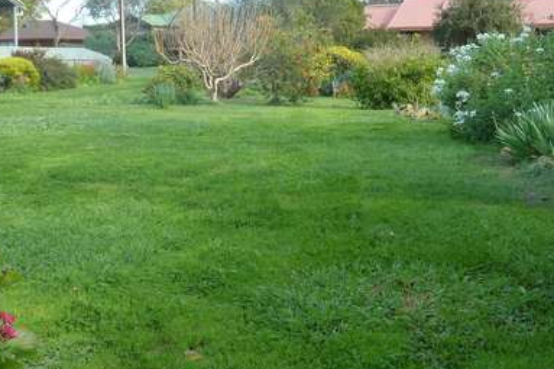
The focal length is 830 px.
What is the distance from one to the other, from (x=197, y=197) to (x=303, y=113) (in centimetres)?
1070

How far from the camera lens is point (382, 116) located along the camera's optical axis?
1750 cm

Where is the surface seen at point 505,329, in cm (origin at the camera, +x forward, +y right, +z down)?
(450, 120, 76)

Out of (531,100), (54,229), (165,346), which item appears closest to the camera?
(165,346)

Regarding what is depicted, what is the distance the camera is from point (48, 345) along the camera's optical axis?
164 inches

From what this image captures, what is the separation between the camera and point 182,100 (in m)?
21.5

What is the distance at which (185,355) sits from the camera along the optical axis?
4115 mm

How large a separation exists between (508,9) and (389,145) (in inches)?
858

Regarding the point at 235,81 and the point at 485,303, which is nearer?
the point at 485,303

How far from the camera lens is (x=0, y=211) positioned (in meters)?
7.04

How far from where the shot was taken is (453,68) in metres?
14.9

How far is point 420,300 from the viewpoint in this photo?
16.0 feet

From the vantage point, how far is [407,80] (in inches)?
784

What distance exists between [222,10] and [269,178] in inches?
622

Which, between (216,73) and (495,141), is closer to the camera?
(495,141)

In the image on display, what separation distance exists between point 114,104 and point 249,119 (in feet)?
17.7

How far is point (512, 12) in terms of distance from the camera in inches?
1229

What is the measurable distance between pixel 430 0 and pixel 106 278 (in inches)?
1741

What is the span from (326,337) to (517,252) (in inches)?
78.9

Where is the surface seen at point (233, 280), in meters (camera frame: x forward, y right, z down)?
(5.25, -0.28, 0.60)

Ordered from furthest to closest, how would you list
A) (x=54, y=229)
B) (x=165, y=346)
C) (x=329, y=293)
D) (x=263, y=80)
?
(x=263, y=80) > (x=54, y=229) > (x=329, y=293) > (x=165, y=346)

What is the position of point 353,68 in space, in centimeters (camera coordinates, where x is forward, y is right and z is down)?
(2141, 197, -300)
